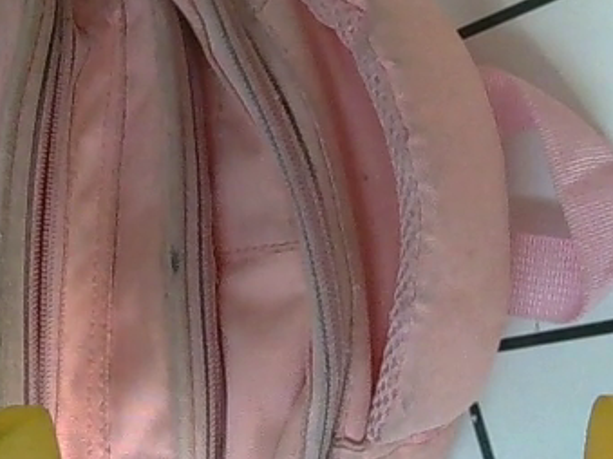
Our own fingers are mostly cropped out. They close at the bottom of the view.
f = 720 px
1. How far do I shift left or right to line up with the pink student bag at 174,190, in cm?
The lateral offset of the pink student bag at 174,190 from the gripper fingertips is 4.0 centimeters left.
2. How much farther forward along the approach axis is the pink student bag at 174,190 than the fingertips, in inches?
Ignoring sideways offset, the pink student bag at 174,190 is ahead of the fingertips along the approach axis by 4.7 inches.
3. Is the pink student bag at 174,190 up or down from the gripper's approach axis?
In gripper coordinates, pointing straight at the pink student bag at 174,190 requires the gripper to move down.
